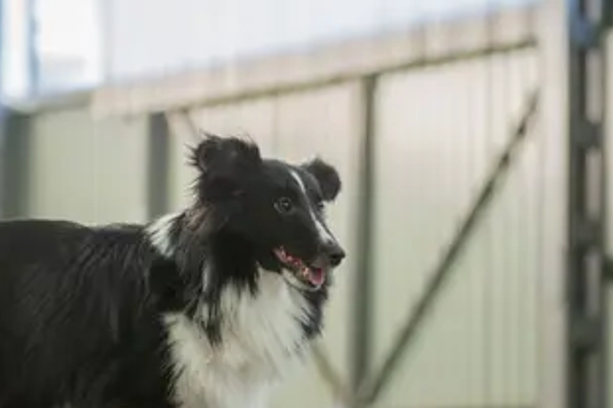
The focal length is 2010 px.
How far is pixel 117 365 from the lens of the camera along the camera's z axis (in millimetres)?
4568

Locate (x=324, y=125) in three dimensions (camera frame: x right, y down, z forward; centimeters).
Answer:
(11, -50, 1288)

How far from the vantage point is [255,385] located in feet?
15.3

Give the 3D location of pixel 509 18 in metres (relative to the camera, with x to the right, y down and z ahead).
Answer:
(1.17, -1.07, 11.71)

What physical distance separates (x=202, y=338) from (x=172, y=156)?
931 cm

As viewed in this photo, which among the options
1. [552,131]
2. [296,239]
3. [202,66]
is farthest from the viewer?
[202,66]

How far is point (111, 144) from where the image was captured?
14225 millimetres

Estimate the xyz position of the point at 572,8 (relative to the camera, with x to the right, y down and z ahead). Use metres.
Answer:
(1.47, -1.08, 11.22)

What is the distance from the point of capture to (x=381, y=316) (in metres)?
12.4

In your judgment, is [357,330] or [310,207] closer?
[310,207]

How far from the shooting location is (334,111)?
1283 cm

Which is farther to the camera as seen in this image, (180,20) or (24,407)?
(180,20)

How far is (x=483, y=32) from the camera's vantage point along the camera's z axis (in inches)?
467

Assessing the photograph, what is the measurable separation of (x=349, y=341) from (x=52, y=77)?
140 inches

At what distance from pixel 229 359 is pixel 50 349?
1.44 feet

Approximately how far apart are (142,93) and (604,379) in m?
4.36

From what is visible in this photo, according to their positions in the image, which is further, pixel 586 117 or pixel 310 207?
pixel 586 117

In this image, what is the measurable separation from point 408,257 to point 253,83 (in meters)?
1.79

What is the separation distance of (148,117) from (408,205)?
2.46 meters

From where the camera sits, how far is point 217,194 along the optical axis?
15.1 feet

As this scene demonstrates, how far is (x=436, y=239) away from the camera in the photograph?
1211cm

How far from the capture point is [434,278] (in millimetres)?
12050

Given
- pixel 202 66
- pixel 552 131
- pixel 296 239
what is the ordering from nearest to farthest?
pixel 296 239 → pixel 552 131 → pixel 202 66
